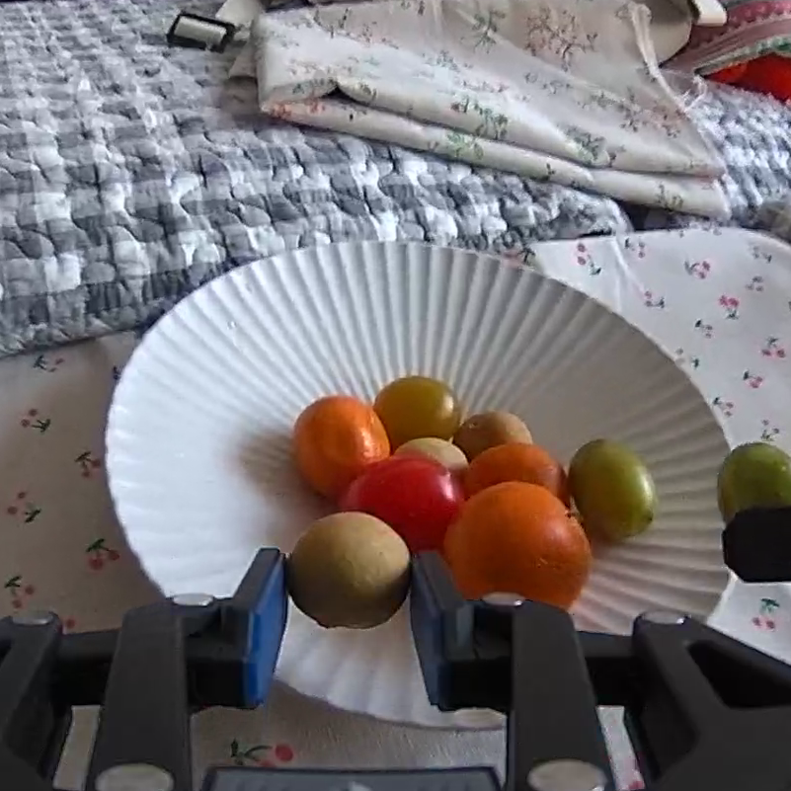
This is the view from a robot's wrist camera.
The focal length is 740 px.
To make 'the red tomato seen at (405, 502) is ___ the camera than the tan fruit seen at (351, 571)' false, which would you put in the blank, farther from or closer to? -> closer to
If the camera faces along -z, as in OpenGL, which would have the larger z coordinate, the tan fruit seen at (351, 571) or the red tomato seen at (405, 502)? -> the tan fruit
